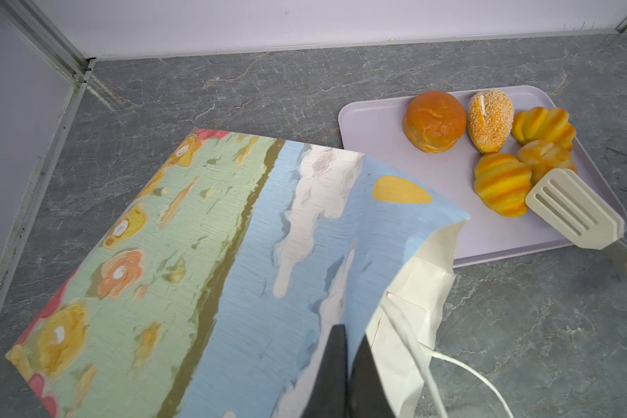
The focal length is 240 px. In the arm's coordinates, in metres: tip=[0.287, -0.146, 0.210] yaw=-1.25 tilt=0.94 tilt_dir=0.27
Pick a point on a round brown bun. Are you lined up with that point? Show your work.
Round brown bun: pixel (435, 117)
Going straight down, the gripper lands at: (328, 337)
Error right in the image: about 0.149 m
Error up in the image: about 0.262 m
Image right, in the arm's axes = (cos(yaw), sin(yaw)) = (cos(-1.25), sin(-1.25)) = (0.315, -0.949)
Image up, in the arm's axes = (-sin(yaw), cos(yaw)) = (0.949, 0.315)
Move = error right * image right + error up * image up = 0.149 * (0.315, -0.949) + 0.262 * (0.949, 0.315) = (0.296, -0.059) m
Target = tip + move = (0.287, -0.146) + (0.296, -0.059) = (0.583, -0.205) m
Distance to move = sqrt(0.296^2 + (-0.059)^2) = 0.302 m
Lined up (within 0.02 m)? 0.302 >= 0.02, so no
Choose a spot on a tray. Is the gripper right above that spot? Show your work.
Tray: pixel (496, 236)
Going straight down, the gripper lands at: (328, 337)
Error right in the image: about 0.228 m
Error up in the image: about 0.111 m
Image right, in the arm's axes = (cos(yaw), sin(yaw)) = (cos(-1.25), sin(-1.25)) = (0.315, -0.949)
Image up, in the arm's axes = (-sin(yaw), cos(yaw)) = (0.949, 0.315)
Move = error right * image right + error up * image up = 0.228 * (0.315, -0.949) + 0.111 * (0.949, 0.315) = (0.177, -0.181) m
Target = tip + move = (0.287, -0.146) + (0.177, -0.181) = (0.464, -0.327) m
Distance to move = sqrt(0.177^2 + (-0.181)^2) = 0.253 m
Lined up (within 0.02 m)? 0.253 >= 0.02, so no
